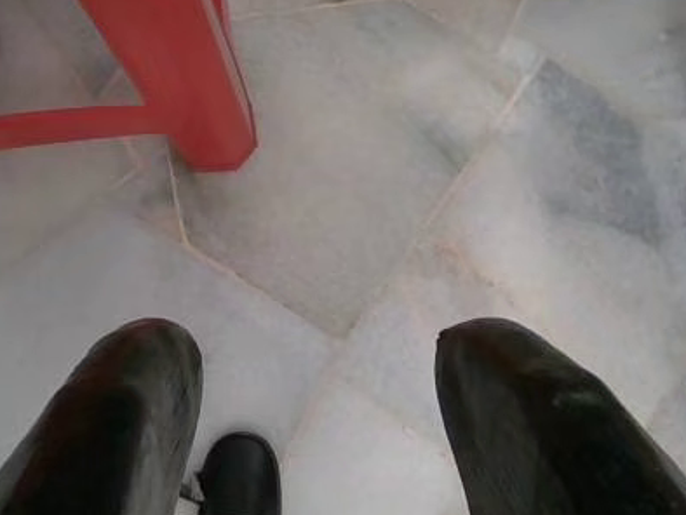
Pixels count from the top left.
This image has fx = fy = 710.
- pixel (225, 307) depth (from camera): 649 millimetres
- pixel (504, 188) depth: 689 millimetres
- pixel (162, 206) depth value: 657 millimetres
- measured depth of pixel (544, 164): 696 millimetres
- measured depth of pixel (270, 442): 634 millimetres
